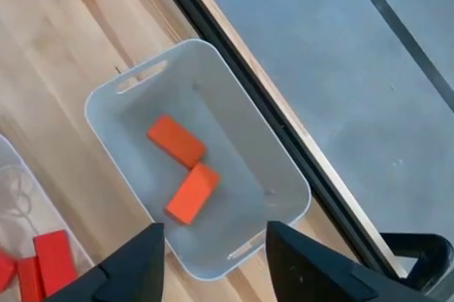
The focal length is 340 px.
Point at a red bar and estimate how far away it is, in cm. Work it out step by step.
Position in the image: (56, 266)
Edges: (40, 266), (73, 258)
Size in the image = sqrt((73 - 40)^2 + (266 - 258)^2) = 34 px
True size: about 3.0 cm
Distance from the camera = focal length * true size / size in the image = 340 * 3.0 / 34 = 30.0 cm
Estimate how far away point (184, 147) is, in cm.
36.2
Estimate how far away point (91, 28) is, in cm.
38.3
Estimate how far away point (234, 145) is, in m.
0.38
